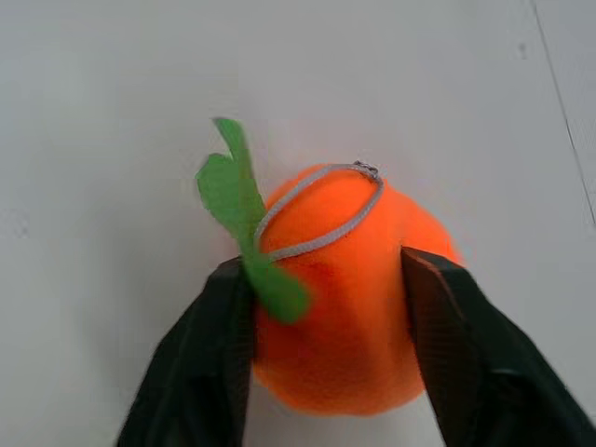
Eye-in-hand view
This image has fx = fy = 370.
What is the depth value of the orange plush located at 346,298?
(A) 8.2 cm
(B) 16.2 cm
A
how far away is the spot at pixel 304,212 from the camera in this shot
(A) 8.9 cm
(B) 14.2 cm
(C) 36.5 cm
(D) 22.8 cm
A
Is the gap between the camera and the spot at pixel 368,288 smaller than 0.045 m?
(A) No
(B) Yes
A
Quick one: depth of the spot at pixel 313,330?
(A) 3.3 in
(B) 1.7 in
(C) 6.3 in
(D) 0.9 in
A
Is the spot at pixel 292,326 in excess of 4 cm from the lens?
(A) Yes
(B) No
A
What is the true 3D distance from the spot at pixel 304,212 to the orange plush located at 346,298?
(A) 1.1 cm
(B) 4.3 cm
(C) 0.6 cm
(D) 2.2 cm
D
